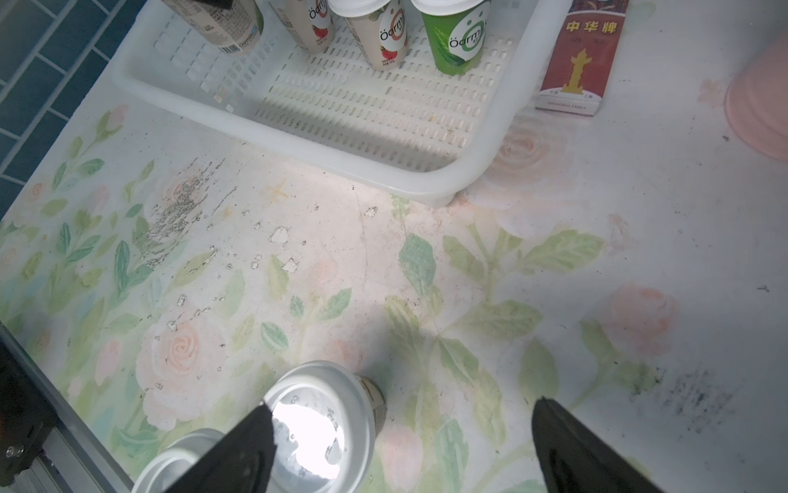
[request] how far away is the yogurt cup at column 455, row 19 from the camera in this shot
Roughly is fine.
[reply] 22 centimetres
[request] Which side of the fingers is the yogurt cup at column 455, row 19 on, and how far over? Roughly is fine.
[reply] 4 centimetres to the right
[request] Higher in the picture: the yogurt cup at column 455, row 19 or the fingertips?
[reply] the yogurt cup at column 455, row 19
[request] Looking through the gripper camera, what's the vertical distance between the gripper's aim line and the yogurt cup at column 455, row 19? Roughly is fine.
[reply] 14 centimetres up
